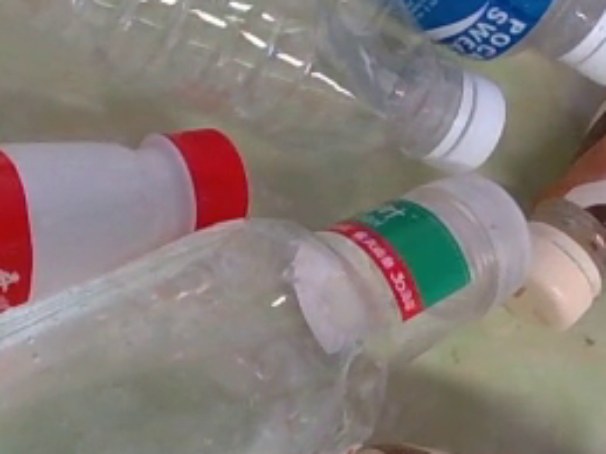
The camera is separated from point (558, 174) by 32 centimeters.
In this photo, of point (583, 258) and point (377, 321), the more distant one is point (583, 258).
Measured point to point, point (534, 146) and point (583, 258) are 6 centimeters apart.
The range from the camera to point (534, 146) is 32 centimeters.
